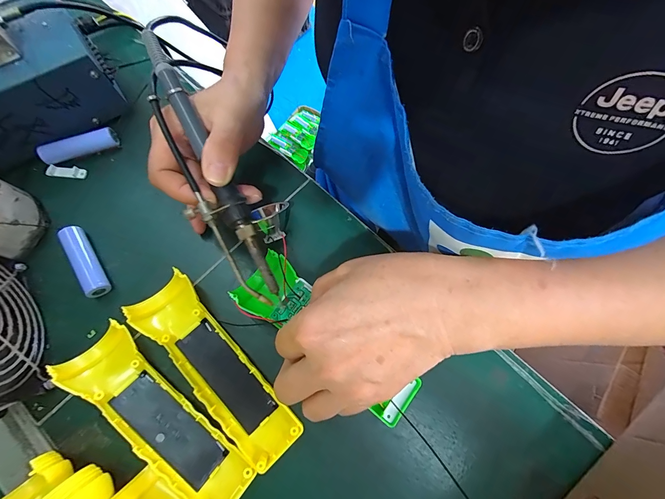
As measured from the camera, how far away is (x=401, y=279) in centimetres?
16.3

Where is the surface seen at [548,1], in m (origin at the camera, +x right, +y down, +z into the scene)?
(0.088, -0.102, 0.126)

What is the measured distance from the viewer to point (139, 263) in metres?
0.276

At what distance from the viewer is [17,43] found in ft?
0.830

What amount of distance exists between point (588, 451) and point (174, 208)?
40.7 cm

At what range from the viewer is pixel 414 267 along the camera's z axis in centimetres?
16.4

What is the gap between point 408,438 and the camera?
9.48 inches

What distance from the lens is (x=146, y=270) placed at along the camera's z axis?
10.78 inches

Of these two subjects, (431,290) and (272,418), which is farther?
(272,418)

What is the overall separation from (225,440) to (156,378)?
0.072m

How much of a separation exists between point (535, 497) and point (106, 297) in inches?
14.86

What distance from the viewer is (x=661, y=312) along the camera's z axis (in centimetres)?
15.6

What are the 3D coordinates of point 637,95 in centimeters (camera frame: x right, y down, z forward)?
(11.9, -6.0, 12.0)

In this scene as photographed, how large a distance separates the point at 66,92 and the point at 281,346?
0.291m

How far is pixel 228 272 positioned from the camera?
28.1cm

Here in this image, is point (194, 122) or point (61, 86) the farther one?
point (61, 86)

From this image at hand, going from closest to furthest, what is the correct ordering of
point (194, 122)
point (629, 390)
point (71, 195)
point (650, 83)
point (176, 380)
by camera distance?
point (650, 83), point (194, 122), point (176, 380), point (71, 195), point (629, 390)

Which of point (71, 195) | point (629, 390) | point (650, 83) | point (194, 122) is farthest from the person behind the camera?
point (629, 390)

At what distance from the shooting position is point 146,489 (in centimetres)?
22.1

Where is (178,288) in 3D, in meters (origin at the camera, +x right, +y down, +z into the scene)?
(-0.133, 0.034, 0.267)

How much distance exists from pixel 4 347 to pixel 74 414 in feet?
0.234

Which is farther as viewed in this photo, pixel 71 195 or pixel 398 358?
pixel 71 195

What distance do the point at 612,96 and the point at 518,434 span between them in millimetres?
242
